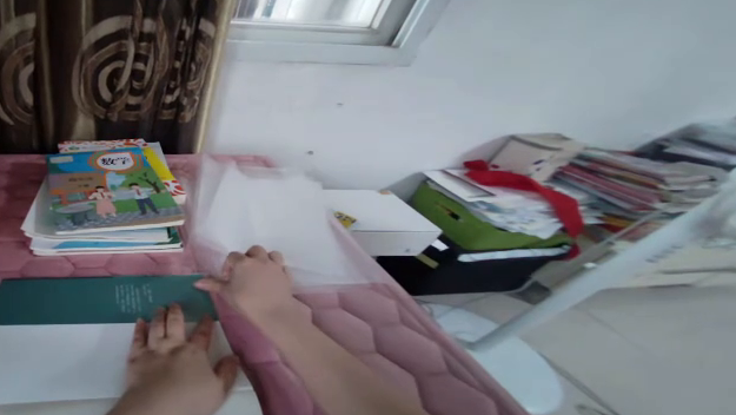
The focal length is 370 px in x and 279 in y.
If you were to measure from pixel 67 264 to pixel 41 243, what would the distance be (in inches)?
2.16

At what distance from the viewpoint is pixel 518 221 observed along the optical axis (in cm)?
153.6

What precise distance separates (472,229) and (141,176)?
1.153 m

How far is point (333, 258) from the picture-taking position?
0.617m

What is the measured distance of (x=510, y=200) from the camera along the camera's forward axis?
155.5cm

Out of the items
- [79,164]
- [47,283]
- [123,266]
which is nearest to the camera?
[47,283]

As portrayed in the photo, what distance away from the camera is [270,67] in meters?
0.891

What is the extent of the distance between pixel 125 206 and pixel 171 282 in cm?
15.6

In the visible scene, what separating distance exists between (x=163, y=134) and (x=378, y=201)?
2.363ft

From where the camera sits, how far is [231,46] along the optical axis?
2.617 ft

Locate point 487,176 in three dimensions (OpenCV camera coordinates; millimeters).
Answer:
(330, -139, 1586)

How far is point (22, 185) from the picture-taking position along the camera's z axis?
1.557 ft

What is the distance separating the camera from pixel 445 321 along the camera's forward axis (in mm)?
1612

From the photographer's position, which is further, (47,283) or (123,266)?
(123,266)

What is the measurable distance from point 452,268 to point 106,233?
1.285 m

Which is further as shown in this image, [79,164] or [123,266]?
[79,164]

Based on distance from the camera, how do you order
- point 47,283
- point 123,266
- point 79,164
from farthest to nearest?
point 79,164
point 123,266
point 47,283

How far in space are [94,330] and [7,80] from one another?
0.540 m

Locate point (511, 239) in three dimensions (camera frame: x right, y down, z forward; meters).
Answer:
(0.363, 0.114, 1.560)

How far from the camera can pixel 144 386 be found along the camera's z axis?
0.960ft

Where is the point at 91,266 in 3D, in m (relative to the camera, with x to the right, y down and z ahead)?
(-0.317, 0.117, 0.412)

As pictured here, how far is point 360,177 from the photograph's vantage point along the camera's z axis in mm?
1422
